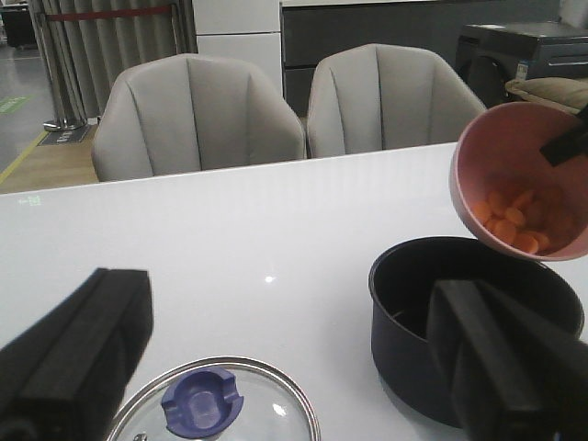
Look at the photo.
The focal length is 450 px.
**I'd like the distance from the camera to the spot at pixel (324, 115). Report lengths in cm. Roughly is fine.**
roughly 112 centimetres

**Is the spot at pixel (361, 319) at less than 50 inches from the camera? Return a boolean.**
true

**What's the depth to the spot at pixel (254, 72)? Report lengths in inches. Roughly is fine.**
roughly 44 inches

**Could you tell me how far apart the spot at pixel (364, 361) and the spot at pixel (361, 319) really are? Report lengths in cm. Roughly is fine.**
roughly 6 centimetres

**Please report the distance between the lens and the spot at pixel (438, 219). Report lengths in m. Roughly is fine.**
roughly 0.69 metres

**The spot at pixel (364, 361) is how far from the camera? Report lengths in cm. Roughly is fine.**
roughly 44 centimetres

